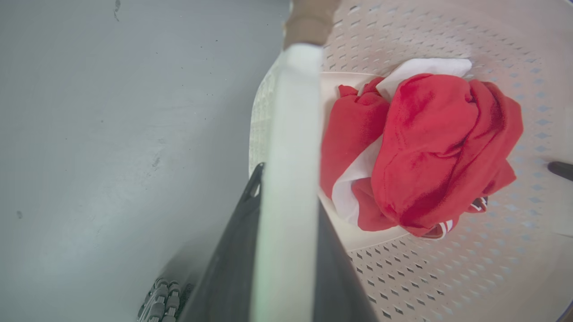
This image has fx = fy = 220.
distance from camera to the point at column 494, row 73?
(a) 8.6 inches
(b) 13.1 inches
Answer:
a
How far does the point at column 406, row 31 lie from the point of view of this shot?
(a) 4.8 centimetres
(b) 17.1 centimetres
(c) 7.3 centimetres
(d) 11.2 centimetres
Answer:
b
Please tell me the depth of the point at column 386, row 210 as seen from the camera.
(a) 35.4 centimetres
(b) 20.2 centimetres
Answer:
b
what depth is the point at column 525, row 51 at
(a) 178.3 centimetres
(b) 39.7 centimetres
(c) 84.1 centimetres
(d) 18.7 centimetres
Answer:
d
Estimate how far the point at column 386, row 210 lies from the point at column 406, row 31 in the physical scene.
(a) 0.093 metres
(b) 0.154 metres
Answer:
b
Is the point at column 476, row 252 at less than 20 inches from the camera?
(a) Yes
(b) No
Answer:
a
